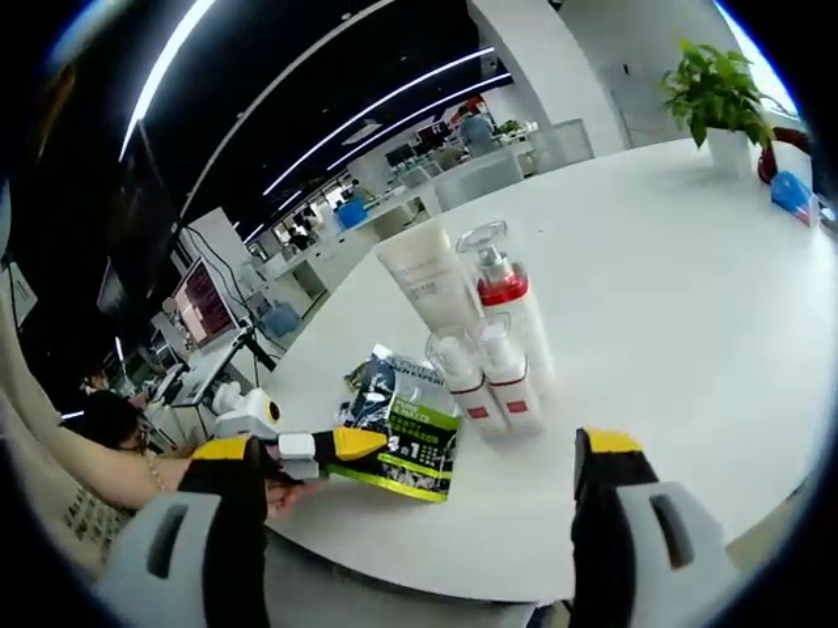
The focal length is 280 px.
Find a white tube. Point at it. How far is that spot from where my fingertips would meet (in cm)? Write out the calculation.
Where the fingertips would meet: pixel (439, 425), depth ~ 12.8 cm
White tube: pixel (417, 255), depth ~ 20.1 cm
Forward = object depth - fingertip depth = 20.1 - 12.8 = 7.3 cm
Right of the fingertips ~ -1.1 cm
Down from the fingertips ~ -9.8 cm
Distance = sqrt(forward**2 + right**2 + down**2) = sqrt(7.3**2 + (-1.1)**2 + (-9.8)**2) = 12.3 cm
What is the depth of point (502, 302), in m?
0.19
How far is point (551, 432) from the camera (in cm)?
20.1
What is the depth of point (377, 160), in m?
4.94
